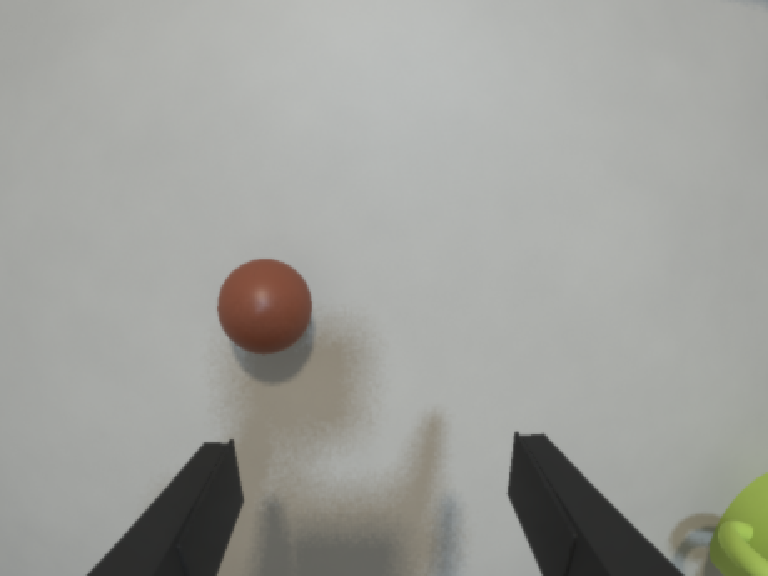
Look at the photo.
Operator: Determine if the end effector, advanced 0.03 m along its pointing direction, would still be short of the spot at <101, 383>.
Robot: Yep.
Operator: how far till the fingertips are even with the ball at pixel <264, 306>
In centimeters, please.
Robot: 4 cm.
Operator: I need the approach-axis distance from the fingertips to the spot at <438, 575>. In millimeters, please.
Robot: 68 mm.
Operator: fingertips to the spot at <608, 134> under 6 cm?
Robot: Nope.
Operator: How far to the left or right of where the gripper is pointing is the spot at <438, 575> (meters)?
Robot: 0.03 m right.
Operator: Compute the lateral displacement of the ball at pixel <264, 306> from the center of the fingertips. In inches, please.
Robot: 1 in left.
